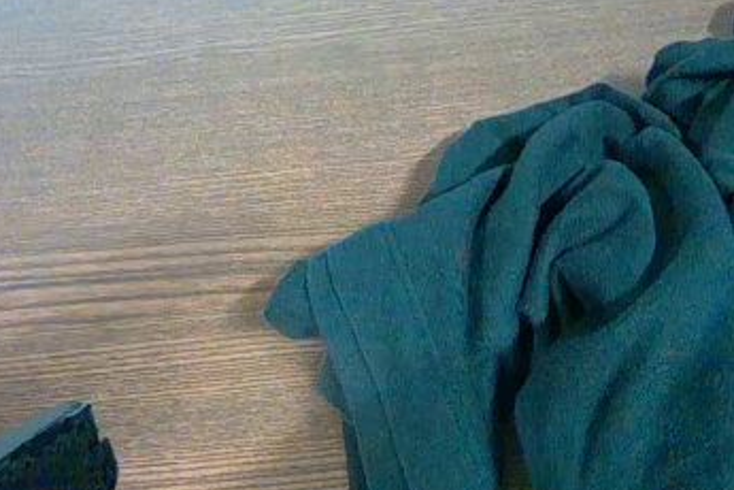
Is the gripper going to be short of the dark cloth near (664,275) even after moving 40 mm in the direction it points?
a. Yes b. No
a
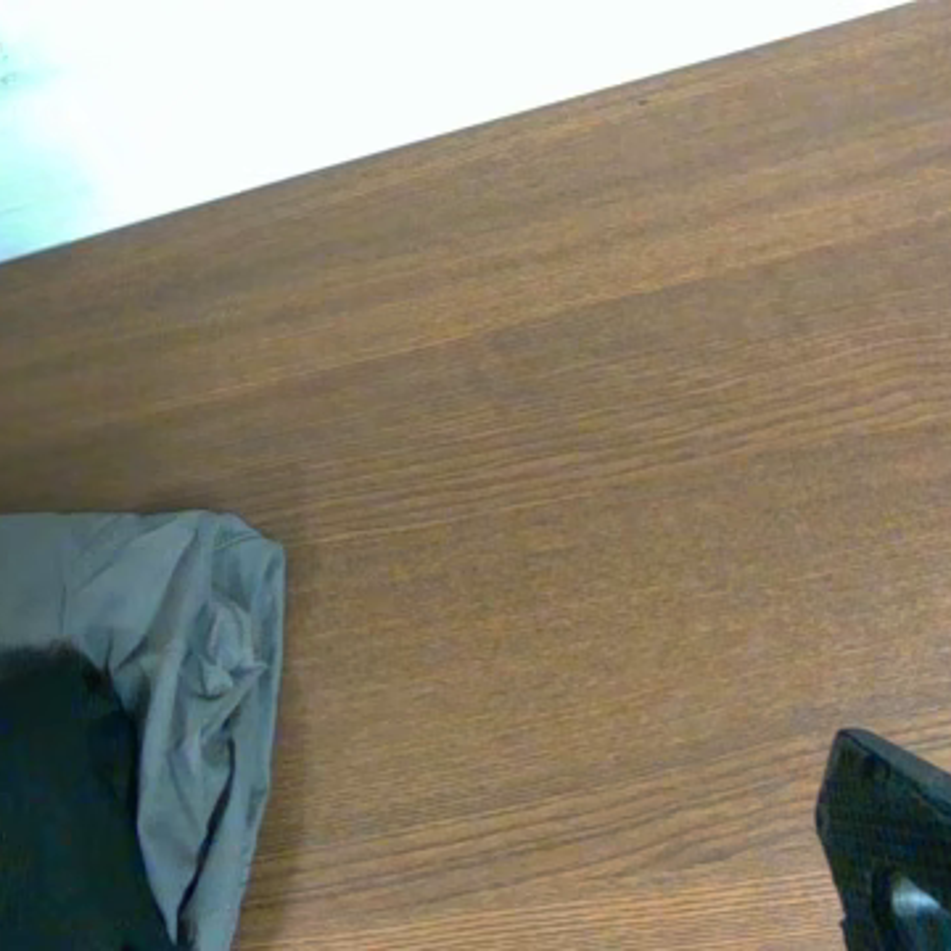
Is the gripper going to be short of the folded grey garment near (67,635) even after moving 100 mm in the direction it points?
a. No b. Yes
b
